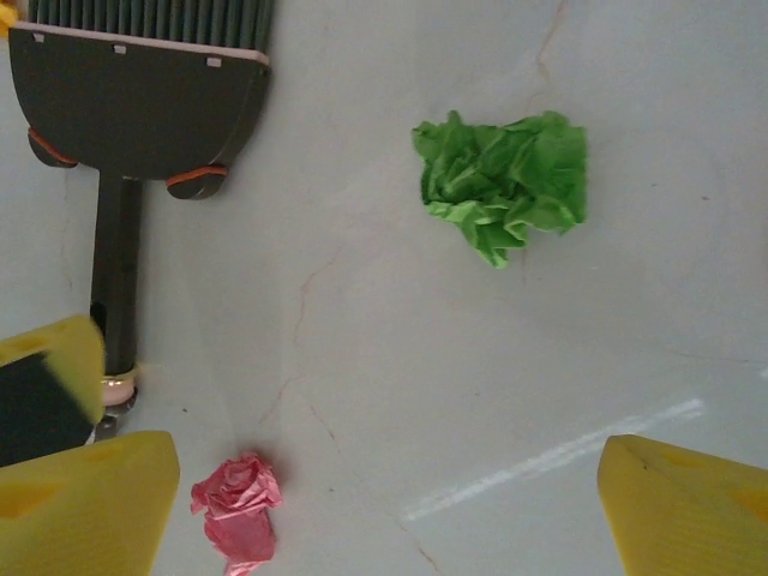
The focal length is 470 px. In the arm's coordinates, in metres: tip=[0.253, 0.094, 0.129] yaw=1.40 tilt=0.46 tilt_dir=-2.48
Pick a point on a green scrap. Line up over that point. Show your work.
Green scrap: pixel (497, 180)
Spot straight below the gripper: (480, 324)
Offset right in the image ≈ 0.006 m
Offset up in the image ≈ 0.059 m
Image right, in the arm's axes = (cos(yaw), sin(yaw)) = (cos(1.40), sin(1.40)) = (0.170, 0.985)
Image up, in the arm's axes = (-sin(yaw), cos(yaw)) = (-0.985, 0.170)
Move = offset right · image right + offset up · image up = 0.006 · (0.170, 0.985) + 0.059 · (-0.985, 0.170) = (-0.057, 0.016) m
Goal = tip + move = (0.253, 0.094) + (-0.057, 0.016) = (0.196, 0.110) m
Length of the move = √((-0.057)² + 0.016²) = 0.059 m
Lined up already (within 0.02 m)? 0.059 ≥ 0.02, so no
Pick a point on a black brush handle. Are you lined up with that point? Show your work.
Black brush handle: pixel (118, 216)
Spot straight below the gripper: (480, 324)
Offset right in the image ≈ -0.180 m
Offset up in the image ≈ 0.045 m
Image right, in the arm's axes = (cos(yaw), sin(yaw)) = (cos(1.40), sin(1.40)) = (0.170, 0.985)
Image up, in the arm's axes = (-sin(yaw), cos(yaw)) = (-0.985, 0.170)
Move = offset right · image right + offset up · image up = -0.180 · (0.170, 0.985) + 0.045 · (-0.985, 0.170) = (-0.075, -0.170) m
Goal = tip + move = (0.253, 0.094) + (-0.075, -0.170) = (0.178, -0.076) m
Length of the move = √((-0.075)² + (-0.170)²) = 0.186 m
Lined up (within 0.02 m)? 0.186 ≥ 0.02, so no
